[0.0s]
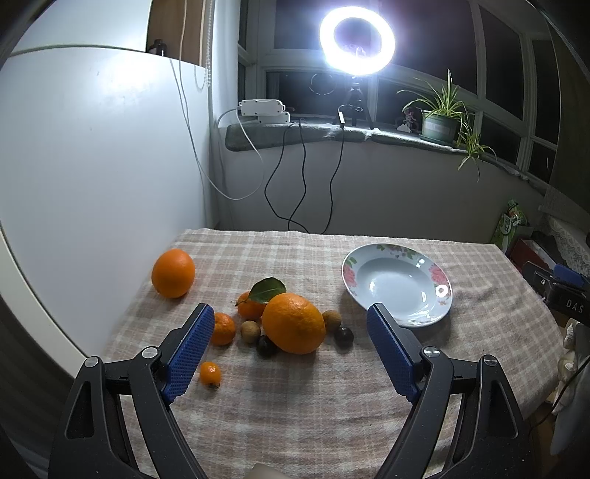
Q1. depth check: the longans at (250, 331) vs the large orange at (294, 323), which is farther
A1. the longans

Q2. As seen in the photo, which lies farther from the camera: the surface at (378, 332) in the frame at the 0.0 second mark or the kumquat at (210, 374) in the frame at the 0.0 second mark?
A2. the kumquat at (210, 374) in the frame at the 0.0 second mark

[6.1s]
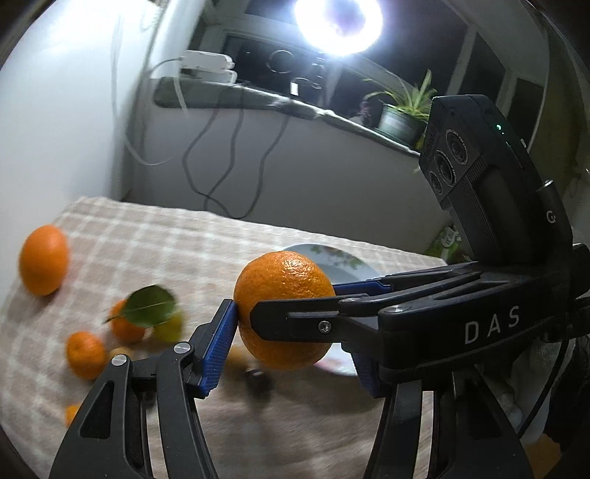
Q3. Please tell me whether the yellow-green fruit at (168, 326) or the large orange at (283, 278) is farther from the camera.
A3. the yellow-green fruit

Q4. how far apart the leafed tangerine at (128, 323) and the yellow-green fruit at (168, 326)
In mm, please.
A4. 37 mm

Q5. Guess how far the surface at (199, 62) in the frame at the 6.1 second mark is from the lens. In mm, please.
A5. 382 mm

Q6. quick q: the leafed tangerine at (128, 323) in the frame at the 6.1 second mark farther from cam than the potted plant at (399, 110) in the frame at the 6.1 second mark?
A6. nope

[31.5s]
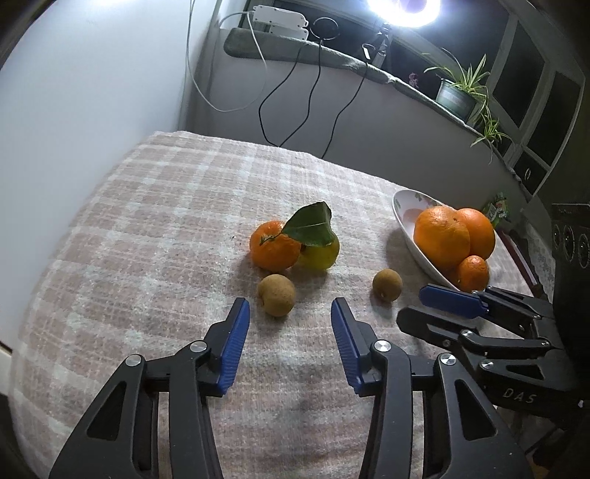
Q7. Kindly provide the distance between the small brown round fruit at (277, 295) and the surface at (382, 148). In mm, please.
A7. 614 mm

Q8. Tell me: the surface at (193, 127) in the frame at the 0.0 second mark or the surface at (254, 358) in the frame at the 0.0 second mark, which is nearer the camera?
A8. the surface at (254, 358) in the frame at the 0.0 second mark

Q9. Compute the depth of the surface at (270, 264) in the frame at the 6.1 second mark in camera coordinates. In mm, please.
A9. 120 mm

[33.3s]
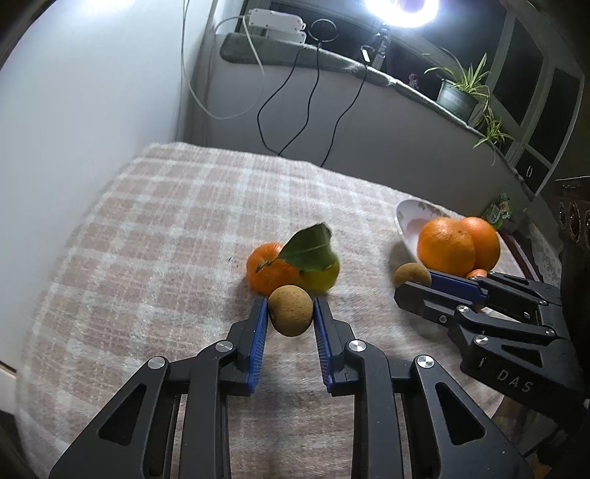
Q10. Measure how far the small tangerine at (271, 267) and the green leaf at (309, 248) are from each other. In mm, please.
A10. 28 mm

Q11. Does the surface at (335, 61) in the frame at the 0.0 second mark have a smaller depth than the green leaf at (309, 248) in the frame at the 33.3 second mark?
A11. nope

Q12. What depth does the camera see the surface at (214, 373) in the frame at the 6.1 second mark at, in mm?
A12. 74 mm

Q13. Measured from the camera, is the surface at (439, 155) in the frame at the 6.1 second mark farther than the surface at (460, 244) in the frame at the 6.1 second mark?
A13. nope

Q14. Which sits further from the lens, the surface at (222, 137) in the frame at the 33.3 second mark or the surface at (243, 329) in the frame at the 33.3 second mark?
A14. the surface at (222, 137) in the frame at the 33.3 second mark

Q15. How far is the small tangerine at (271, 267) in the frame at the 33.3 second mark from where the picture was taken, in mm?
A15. 147 mm

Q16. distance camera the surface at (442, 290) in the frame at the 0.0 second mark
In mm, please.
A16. 283 mm

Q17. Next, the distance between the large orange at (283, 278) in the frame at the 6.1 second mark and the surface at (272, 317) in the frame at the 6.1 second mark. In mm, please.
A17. 25 mm

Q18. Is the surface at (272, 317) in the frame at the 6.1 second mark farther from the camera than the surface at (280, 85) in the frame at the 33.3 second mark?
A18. nope

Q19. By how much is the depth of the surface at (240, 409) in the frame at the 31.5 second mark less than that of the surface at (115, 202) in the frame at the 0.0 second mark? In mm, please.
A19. 168 mm

